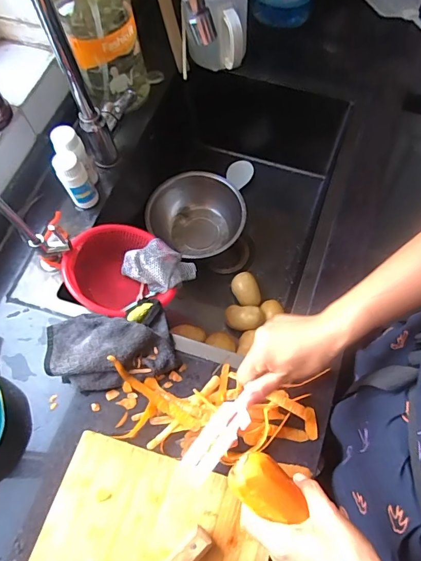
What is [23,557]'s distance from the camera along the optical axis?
0.49m

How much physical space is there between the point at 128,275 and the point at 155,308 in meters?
0.11

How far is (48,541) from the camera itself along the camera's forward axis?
488 millimetres

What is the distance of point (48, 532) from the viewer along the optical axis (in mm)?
494

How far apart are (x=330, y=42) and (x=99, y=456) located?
1049 mm

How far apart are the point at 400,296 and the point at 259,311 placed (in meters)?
0.39

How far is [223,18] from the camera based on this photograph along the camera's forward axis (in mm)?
767

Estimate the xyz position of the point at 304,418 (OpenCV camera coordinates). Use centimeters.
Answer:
(12.9, 18.9, 52.3)

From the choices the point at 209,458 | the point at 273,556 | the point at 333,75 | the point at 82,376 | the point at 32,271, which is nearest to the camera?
the point at 273,556

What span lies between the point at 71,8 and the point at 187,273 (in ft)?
1.40

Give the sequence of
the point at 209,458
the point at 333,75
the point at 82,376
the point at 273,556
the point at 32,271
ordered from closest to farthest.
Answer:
the point at 273,556, the point at 209,458, the point at 82,376, the point at 32,271, the point at 333,75

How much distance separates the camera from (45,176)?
0.76 m

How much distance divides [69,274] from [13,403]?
0.675 feet

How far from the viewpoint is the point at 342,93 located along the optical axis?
0.80 meters

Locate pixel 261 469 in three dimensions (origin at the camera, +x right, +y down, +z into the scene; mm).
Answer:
(46, 169, 340)

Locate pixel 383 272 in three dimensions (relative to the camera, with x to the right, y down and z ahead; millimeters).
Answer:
(182, -6, 414)

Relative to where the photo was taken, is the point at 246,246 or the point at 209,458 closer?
the point at 209,458

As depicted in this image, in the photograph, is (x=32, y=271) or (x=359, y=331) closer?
(x=359, y=331)

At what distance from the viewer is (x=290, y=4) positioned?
86.2 centimetres

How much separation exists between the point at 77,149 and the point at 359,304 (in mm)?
501

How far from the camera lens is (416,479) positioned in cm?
33.6

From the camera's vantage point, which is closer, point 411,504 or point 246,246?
point 411,504

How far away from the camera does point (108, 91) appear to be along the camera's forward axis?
2.581 ft
